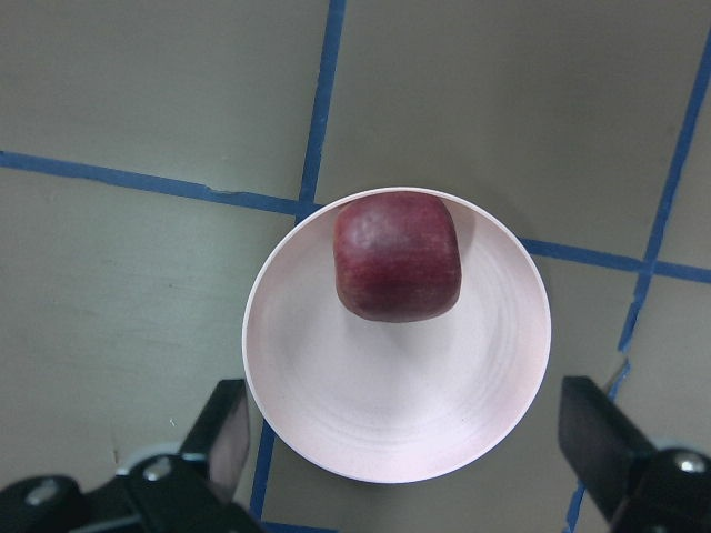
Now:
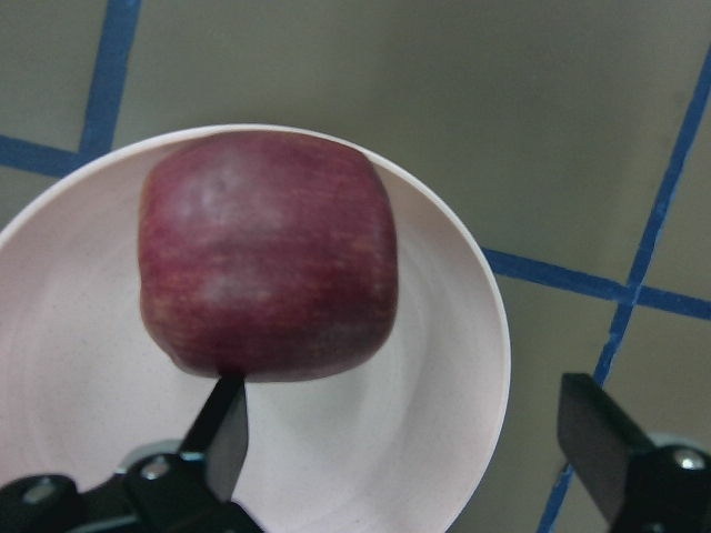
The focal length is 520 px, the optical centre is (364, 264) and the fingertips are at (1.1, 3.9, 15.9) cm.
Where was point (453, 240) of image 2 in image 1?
[506, 241]
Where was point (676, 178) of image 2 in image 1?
[675, 184]
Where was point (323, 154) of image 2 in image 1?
[416, 200]
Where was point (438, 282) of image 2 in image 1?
[501, 267]
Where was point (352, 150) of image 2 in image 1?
[431, 196]
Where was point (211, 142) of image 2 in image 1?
[364, 200]
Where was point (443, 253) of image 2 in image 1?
[504, 249]
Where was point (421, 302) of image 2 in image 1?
[492, 280]
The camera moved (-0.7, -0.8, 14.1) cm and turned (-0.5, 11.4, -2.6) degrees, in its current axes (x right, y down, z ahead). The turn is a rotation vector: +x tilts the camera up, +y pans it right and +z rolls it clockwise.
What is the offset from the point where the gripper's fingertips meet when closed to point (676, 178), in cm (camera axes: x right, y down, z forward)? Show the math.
Same point in image 1: (675, 184)
Lens distortion: small
Corrected for the turn = (675, 184) rotated by (0.5, -11.4, 2.6) degrees = (551, 197)
Parallax in x = 551 - 676 = -125 px
Pixels from centre = 551 - 364 = 187 px
Depth = (focal length * move right - pixels from centre * move ahead) / parallax = (520 * (-0.7) - 187 * 14.1) / (-125) = (-364 - 2636.7) / (-125) = -3000.7 / (-125) = 24.0 cm
Right of the camera = (x - centre x) * depth / focal length = (676 - 364) * 24.0 / 520 = 14.4 cm
Down from the camera = (y - centre y) * depth / focal length = (178 - 264) * 24.0 / 520 = -4.0 cm
From the fingertips = (right, down, depth) - fingertips = (14.4, -4.0, 24.0) - (1.1, 3.9, 15.9) = (13.3, -7.9, 8.1) cm
If I closed now, would that point be between the fingertips? no
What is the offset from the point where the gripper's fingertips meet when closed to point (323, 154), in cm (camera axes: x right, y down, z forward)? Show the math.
Same point in image 1: (416, 200)
Lens distortion: too large to triangulate
Depth ≈ 14.6 cm
Right of the camera = (x - centre x) * depth / focal length = (323 - 364) * 14.6 / 520 = -1.2 cm
Down from the camera = (y - centre y) * depth / focal length = (154 - 264) * 14.6 / 520 = -3.1 cm
From the fingertips = (right, down, depth) - fingertips = (-1.2, -3.1, 14.6) - (1.1, 3.9, 15.9) = (-2.3, -7.0, -1.3) cm
If I closed now, would that point be between the fingertips? no
